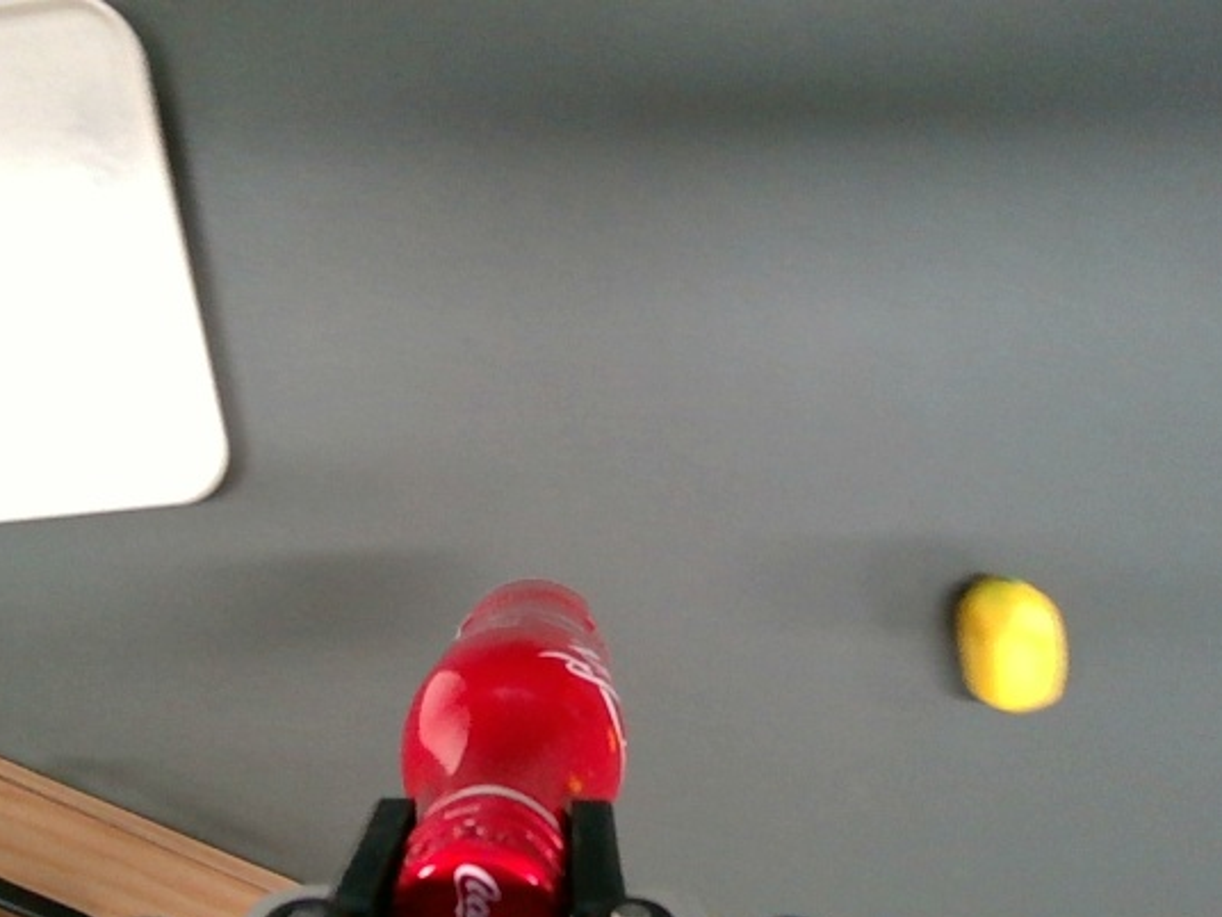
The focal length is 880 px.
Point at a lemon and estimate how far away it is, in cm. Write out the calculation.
Pixel: (1013, 642)
Edge pixels: (998, 575), (1021, 713)
Span in the image = sqrt((1021 - 998)**2 + (713 - 575)**2) = 140 px
True span ~ 8.2 cm
Distance from the camera = focal length * true span / span in the image = 880 * 8.2 / 140 = 51.5 cm
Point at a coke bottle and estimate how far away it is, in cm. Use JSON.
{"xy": [500, 788], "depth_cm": 13.8}
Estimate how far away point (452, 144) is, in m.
0.461
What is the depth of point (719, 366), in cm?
49.0
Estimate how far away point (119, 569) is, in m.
0.540
